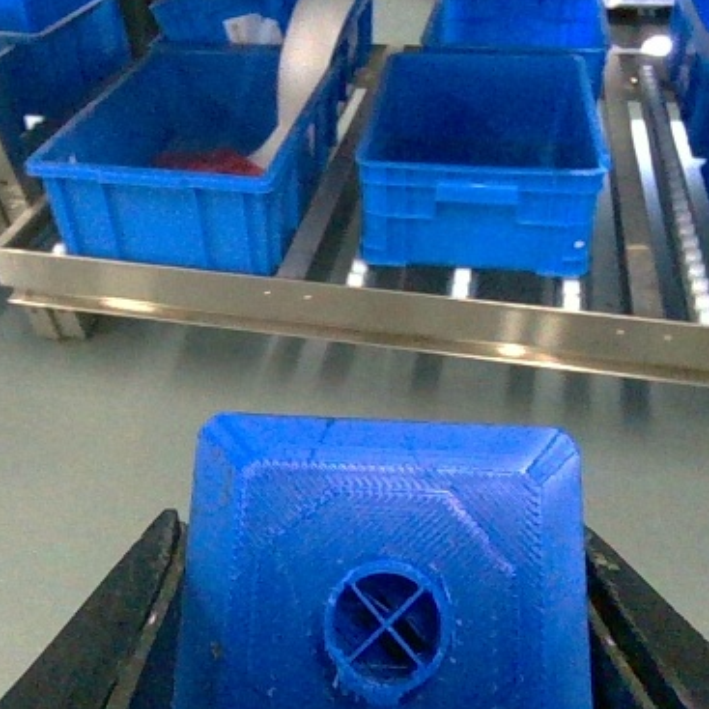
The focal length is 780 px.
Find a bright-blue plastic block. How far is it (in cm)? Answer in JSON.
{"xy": [381, 634], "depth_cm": 7.7}
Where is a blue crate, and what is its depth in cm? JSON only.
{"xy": [468, 196], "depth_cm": 102.8}
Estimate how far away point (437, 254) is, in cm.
111.6
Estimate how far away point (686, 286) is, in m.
1.081
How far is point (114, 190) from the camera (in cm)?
107.9
